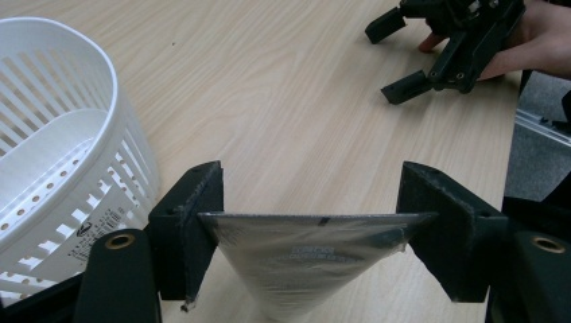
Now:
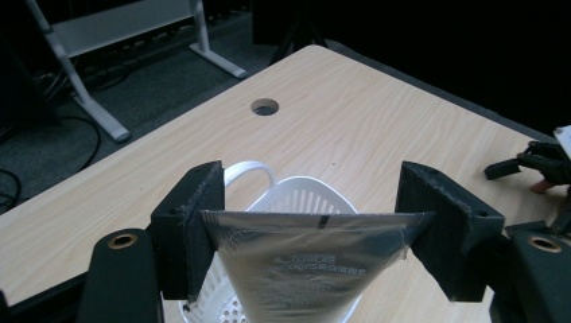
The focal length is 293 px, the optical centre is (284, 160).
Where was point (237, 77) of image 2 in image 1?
out of view
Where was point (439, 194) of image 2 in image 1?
on the gripper
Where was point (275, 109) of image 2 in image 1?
out of view
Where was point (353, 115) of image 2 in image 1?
out of view
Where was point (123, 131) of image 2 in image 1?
out of view
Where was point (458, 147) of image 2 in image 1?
[342, 11]
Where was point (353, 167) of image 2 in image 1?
[200, 45]
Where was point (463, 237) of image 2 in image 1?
on the gripper
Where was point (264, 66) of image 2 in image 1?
out of view
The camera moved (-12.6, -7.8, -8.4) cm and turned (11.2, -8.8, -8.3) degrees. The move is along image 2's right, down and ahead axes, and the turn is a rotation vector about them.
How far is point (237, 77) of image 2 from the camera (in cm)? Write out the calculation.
Match in image 1: out of view, so can't triangulate
Estimated depth ≈ 166.5 cm
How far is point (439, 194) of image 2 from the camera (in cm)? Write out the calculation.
Match in image 1: it moves with the camera, so can't triangulate
Estimated depth ≈ 7.9 cm
